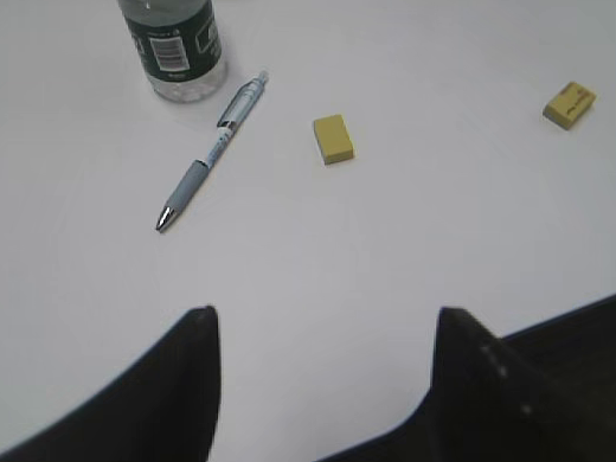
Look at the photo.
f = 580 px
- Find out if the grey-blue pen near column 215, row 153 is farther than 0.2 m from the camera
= Yes
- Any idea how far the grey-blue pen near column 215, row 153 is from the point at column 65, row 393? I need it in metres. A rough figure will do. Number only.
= 0.17
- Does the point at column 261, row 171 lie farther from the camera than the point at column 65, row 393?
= Yes
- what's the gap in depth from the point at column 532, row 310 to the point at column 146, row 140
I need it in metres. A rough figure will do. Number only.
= 0.07
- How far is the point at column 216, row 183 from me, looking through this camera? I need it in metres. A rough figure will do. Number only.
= 0.40
